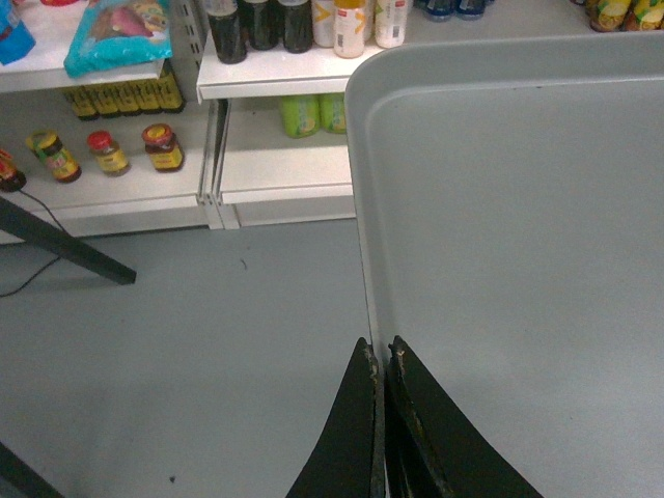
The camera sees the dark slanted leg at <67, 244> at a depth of 0.819 m.
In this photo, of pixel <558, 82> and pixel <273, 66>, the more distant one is pixel <273, 66>.
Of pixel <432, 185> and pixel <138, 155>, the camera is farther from pixel <138, 155>.
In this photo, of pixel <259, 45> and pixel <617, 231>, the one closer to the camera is pixel <617, 231>.
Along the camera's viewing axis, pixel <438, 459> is 0.065 m out.
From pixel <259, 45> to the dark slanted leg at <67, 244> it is 0.580 m.
